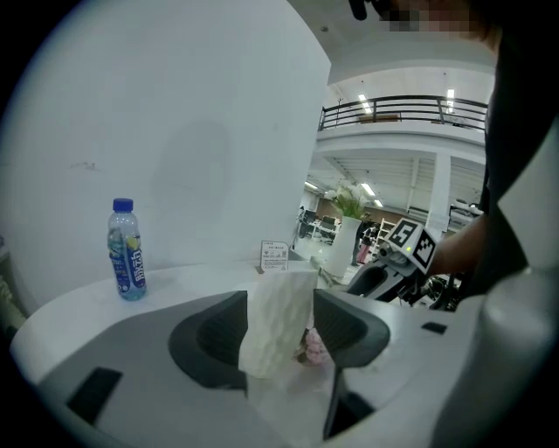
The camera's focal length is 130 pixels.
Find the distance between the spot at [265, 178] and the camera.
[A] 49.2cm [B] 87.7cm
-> A
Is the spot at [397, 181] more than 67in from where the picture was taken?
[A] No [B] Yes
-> B
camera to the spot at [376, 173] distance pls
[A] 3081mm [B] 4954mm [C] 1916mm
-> A
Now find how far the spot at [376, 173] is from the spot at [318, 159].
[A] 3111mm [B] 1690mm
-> B
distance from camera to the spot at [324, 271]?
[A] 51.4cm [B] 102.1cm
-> A
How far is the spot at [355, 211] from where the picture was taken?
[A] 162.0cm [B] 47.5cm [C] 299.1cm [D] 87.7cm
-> B
